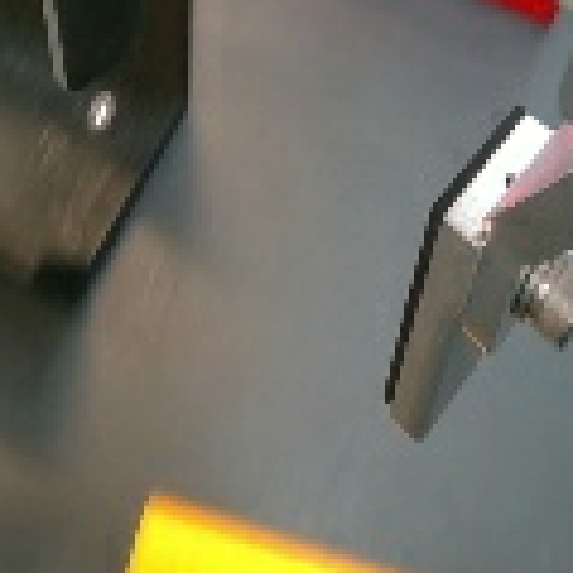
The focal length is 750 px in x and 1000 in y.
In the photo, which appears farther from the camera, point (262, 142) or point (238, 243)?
point (262, 142)

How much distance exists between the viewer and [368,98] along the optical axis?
31.9cm

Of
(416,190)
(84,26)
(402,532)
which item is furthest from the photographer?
(416,190)

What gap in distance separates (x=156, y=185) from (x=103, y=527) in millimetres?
105

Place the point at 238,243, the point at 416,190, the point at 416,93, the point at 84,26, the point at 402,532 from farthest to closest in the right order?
the point at 416,93 → the point at 416,190 → the point at 238,243 → the point at 402,532 → the point at 84,26

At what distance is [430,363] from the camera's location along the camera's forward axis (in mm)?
122

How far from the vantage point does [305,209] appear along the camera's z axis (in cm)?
28.6

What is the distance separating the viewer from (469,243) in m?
0.107

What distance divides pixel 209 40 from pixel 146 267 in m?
0.096

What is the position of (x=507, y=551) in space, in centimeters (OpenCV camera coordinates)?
(6.7, 6.0, 23.2)

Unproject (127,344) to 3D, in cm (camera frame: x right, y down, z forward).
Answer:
(-5.3, 1.5, 24.8)

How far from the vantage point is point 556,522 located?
0.239 meters

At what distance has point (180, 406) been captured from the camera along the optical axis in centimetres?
23.9

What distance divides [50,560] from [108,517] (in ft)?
0.063

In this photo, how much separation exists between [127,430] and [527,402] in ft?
0.435

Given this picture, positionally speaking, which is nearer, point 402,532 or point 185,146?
point 402,532

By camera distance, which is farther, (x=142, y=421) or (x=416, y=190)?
(x=416, y=190)

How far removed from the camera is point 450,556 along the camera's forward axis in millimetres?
229

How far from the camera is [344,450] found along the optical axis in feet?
0.790

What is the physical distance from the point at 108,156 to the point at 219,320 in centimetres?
6.5

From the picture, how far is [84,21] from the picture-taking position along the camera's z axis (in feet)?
0.546

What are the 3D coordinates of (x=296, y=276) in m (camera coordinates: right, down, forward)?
(0.003, -0.002, 0.270)
